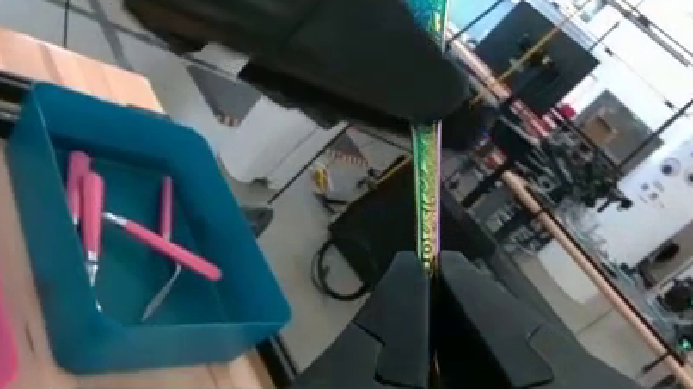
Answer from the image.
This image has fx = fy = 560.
Q1. Is the blue bin at pixel (x=177, y=333) wider than 90mm in width?
A1. yes

Q2. In which horizontal direction must the blue bin at pixel (x=177, y=333) be translated to be centred in the frame?
A2. right

